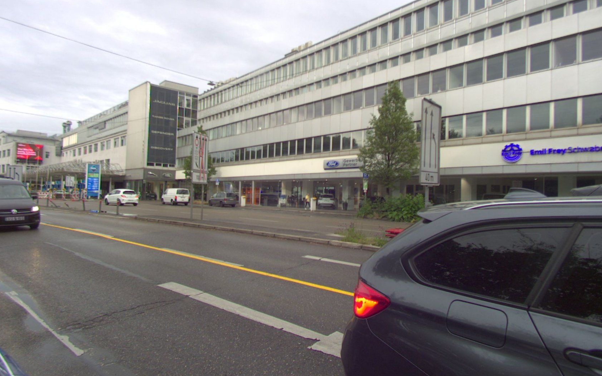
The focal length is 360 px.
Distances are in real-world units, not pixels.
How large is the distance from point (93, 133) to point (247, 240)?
82.0 meters

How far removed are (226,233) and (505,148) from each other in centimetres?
1913

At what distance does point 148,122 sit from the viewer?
190ft

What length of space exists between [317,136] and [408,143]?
12.4m

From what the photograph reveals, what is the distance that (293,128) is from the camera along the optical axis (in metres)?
38.0

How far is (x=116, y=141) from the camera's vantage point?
68102 millimetres

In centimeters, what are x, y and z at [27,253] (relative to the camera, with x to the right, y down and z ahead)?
(-623, 146, 794)

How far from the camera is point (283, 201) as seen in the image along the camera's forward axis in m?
41.1

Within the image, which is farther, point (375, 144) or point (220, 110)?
point (220, 110)

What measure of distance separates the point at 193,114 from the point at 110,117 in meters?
19.8

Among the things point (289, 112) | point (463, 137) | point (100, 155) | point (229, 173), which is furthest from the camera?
point (100, 155)

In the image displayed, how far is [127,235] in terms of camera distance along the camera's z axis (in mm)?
11567

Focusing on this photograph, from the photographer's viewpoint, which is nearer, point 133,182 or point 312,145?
point 312,145

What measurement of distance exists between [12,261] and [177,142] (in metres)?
57.0

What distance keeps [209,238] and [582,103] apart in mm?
21627

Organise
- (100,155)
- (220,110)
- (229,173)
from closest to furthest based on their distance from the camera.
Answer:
(229,173) → (220,110) → (100,155)

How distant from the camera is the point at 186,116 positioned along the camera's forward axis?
62.5m

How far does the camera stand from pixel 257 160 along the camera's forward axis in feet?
163

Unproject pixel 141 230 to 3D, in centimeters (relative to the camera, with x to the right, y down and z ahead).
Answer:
(-565, 146, 1246)

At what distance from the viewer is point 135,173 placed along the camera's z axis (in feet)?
194

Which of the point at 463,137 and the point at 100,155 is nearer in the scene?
the point at 463,137

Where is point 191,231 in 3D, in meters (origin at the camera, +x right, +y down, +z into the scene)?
(-3.81, 1.47, 12.37)

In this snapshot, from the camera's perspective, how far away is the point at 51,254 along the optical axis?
771cm
